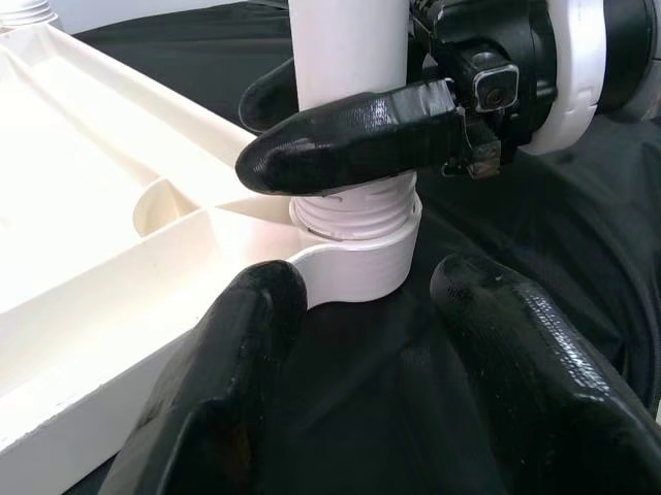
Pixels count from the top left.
Measure how much further back pixel (46, 58) is relative to pixel (485, 377). In cm, please. Round it. Number only.
27
Pixel (567, 245) vs pixel (320, 232): how much deeper into the scene is the first, in cm? Round it. Number only.
4
What depth would a depth sensor at the camera report for pixel (337, 410), in cm? Round it. Number only.
13
how far apart pixel (397, 457) and pixel (337, 410)
In cm, please. Round it. Number only.
2
Estimate how far from the lens pixel (488, 288) is. In cm, please. Round it. Number only.
8
Is pixel (397, 457) nearer than 23 centimetres to the camera or not?
yes
